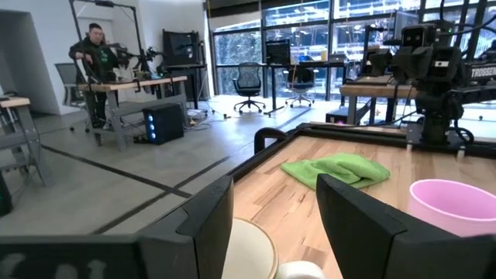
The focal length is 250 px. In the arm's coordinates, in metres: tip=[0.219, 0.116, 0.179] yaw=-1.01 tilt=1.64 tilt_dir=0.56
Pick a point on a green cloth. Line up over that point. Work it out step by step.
Green cloth: at (357, 170)
Where the gripper would land: below the image
Gap right in the image: about 0.187 m
Gap up in the image: about 0.337 m
Image right, in the arm's axes = (cos(yaw), sin(yaw)) = (cos(-1.01), sin(-1.01)) = (0.532, -0.847)
Image up, in the arm's axes = (-sin(yaw), cos(yaw)) = (0.847, 0.532)
Move = gap right * image right + gap up * image up = 0.187 * (0.532, -0.847) + 0.337 * (0.847, 0.532) = (0.385, 0.021) m
Goal = tip + move = (0.219, 0.116) + (0.385, 0.021) = (0.604, 0.137) m
Distance to move = sqrt(0.385^2 + 0.021^2) = 0.386 m
Lined up before the move (within 0.02 m)? 0.386 >= 0.02, so no
